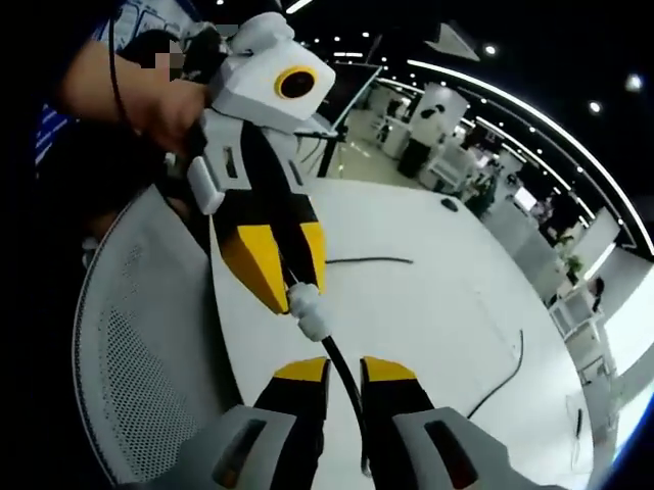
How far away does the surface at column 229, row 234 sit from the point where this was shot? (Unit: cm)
about 9.7 cm

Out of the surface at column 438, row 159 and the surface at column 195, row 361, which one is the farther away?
the surface at column 438, row 159

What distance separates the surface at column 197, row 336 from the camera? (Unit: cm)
about 22.4 cm

